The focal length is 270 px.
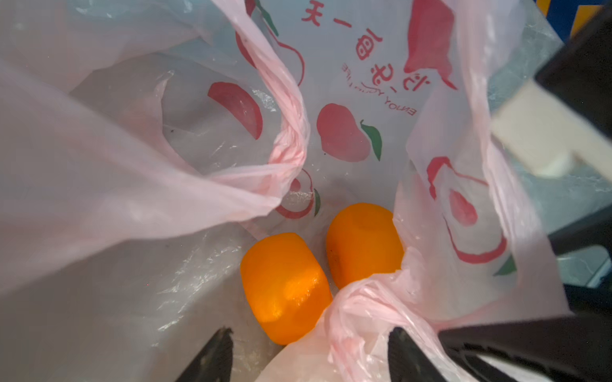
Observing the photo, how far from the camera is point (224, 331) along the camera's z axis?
91 millimetres

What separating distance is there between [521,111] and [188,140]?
0.781 feet

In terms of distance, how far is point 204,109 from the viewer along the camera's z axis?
251 mm

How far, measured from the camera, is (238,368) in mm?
218

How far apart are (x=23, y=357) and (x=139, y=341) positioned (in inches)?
2.97

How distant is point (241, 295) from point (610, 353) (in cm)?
21.4

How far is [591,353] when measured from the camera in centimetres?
8.1

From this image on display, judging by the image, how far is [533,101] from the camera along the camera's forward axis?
0.285ft

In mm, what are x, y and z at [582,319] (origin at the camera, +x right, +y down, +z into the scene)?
(95, 41, 89)

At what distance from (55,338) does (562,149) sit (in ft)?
1.031

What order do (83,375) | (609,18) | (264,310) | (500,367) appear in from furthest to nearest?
(83,375) → (264,310) → (500,367) → (609,18)

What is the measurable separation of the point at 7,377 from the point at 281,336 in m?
0.198

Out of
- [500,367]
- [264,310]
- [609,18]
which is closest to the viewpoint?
[609,18]

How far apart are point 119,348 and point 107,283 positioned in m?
0.047

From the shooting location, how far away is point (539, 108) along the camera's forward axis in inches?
3.39

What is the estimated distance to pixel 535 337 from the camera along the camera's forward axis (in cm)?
9.6

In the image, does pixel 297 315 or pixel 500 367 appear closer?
pixel 500 367

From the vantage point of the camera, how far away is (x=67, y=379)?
0.649 ft

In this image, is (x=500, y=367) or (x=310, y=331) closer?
(x=500, y=367)

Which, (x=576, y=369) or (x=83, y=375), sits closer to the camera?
(x=576, y=369)

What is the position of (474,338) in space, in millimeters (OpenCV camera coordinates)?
(77, 63, 120)

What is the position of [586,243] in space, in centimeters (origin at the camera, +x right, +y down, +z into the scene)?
(14.0, 2.4, 13.0)

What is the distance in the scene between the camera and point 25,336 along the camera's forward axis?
198mm
